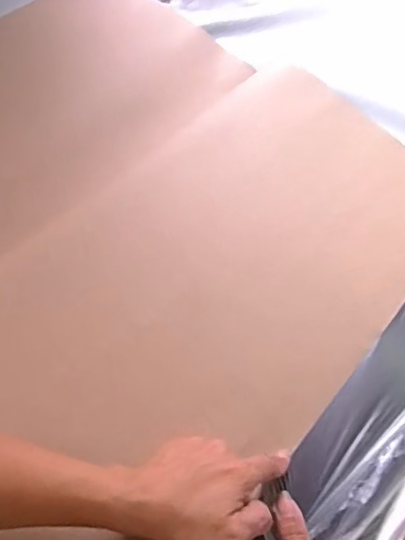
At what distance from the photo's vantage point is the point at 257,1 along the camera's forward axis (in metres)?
0.835

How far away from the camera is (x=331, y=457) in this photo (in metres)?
0.458

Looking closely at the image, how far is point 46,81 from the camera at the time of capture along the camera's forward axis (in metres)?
0.660

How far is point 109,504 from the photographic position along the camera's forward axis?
0.336 meters

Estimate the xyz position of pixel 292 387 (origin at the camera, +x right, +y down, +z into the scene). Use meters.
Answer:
(0.075, 0.100, 0.484)

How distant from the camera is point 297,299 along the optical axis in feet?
1.727

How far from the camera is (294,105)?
2.191ft

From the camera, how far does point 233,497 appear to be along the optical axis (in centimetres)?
36.7

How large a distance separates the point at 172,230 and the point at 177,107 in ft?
0.709

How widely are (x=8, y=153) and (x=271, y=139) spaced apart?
0.314 metres

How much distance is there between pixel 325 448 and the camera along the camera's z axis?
0.462m

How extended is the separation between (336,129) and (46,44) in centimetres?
40.6

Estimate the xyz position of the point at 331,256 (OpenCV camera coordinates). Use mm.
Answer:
(127, -17, 558)

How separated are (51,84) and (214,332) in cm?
40.5

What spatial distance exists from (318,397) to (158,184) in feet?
0.873

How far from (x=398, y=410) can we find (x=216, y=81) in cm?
46.4

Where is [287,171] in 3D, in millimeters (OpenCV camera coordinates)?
(93, -115, 604)

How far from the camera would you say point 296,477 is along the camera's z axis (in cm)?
45.1
